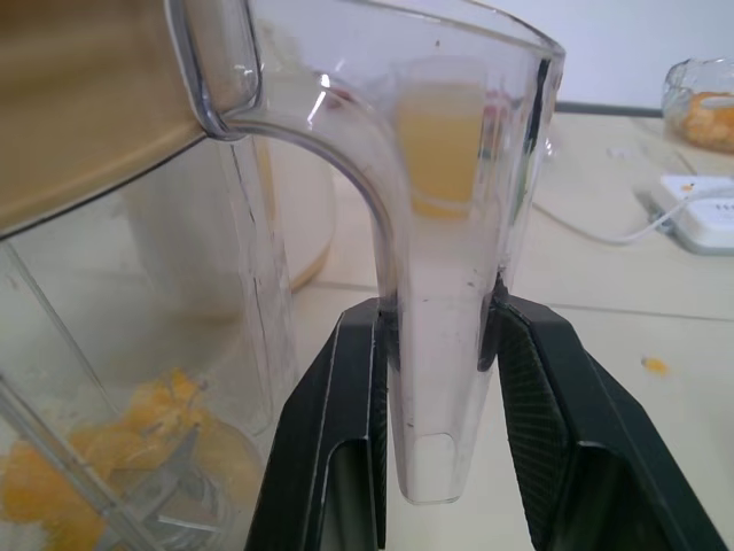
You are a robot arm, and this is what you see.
**Question:** Could you estimate how far the spot at pixel (637, 240) is from the camera?
**Answer:** Approximately 0.360 m.

**Question:** Less than 0.3 m between the lens and the spot at pixel (687, 82)? Yes or no?
**Answer:** No.

**Question:** Which sits in front relative to the camera, the spot at pixel (622, 249) or the spot at pixel (575, 482)?
**Answer:** The spot at pixel (575, 482).

**Question:** How far is the spot at pixel (485, 299) located from the spot at pixel (637, 240)?
**Answer:** Approximately 0.337 m.

**Question:** Measure how far the spot at pixel (515, 366) and the spot at pixel (622, 249) are from each other.
**Answer:** Approximately 0.324 m.

**Question:** What distance is the spot at pixel (515, 366) from the camera at?
**Answer:** Approximately 0.077 m.

**Question:** If I drew a straight line from the spot at pixel (575, 482) to the spot at pixel (687, 82), how long would it be?
**Answer:** Approximately 0.658 m.

**Question:** The spot at pixel (485, 299) closer than 0.1 m to the lens? Yes or no?
**Answer:** Yes.

